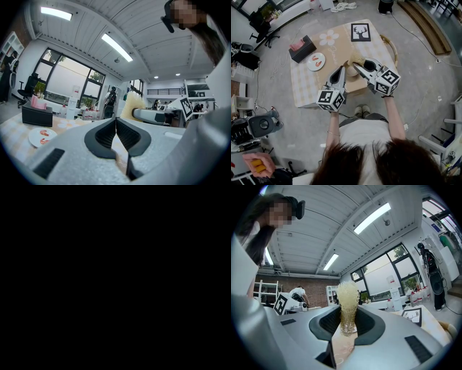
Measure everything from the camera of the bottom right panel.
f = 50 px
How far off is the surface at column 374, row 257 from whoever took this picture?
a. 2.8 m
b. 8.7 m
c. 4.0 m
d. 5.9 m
a
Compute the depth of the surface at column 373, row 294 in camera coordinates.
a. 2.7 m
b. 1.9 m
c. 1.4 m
a
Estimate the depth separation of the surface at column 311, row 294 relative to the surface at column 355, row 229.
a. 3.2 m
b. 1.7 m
b
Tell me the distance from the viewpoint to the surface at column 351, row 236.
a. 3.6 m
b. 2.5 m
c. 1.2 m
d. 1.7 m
d
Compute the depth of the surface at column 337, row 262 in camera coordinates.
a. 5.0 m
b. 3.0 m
b
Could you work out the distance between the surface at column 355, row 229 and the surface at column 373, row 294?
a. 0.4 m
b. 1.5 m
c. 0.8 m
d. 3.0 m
d
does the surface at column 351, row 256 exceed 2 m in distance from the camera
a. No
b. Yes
b
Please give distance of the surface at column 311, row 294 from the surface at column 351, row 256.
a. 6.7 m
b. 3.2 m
b
